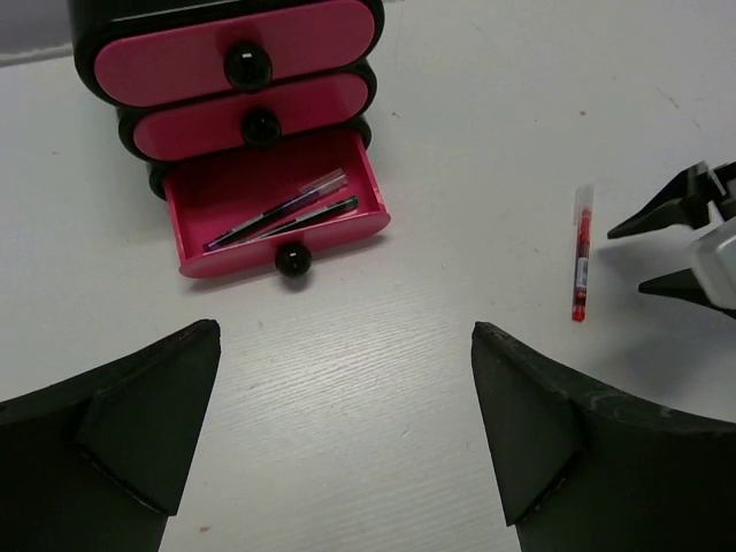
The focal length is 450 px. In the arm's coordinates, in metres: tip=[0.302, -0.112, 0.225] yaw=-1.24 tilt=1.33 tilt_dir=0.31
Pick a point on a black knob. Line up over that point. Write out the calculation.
Black knob: at (248, 69)
Where the gripper would land: (331, 422)
Error right in the image ≈ -0.059 m
Error up in the image ≈ 0.187 m
Image right, in the arm's axes = (cos(yaw), sin(yaw)) = (cos(-1.24), sin(-1.24)) = (0.325, -0.946)
Image up, in the arm's axes = (-sin(yaw), cos(yaw)) = (0.946, 0.325)
Move = error right × image right + error up × image up = -0.059 × (0.325, -0.946) + 0.187 × (0.946, 0.325) = (0.158, 0.117) m
Goal = tip + move = (0.302, -0.112) + (0.158, 0.117) = (0.460, 0.005) m
Length of the move = √(0.158² + 0.117²) = 0.197 m
Lined up to begin with (within 0.02 m)? 0.197 ≥ 0.02, so no
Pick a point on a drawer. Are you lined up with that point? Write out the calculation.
Drawer: at (144, 52)
Where the gripper would land: (331, 422)
Error right in the image ≈ -0.119 m
Error up in the image ≈ 0.186 m
Image right, in the arm's axes = (cos(yaw), sin(yaw)) = (cos(-1.24), sin(-1.24)) = (0.325, -0.946)
Image up, in the arm's axes = (-sin(yaw), cos(yaw)) = (0.946, 0.325)
Move = error right × image right + error up × image up = -0.119 × (0.325, -0.946) + 0.186 × (0.946, 0.325) = (0.137, 0.173) m
Goal = tip + move = (0.302, -0.112) + (0.137, 0.173) = (0.439, 0.061) m
Length of the move = √(0.137² + 0.173²) = 0.221 m
Lined up (within 0.02 m)? 0.221 ≥ 0.02, so no
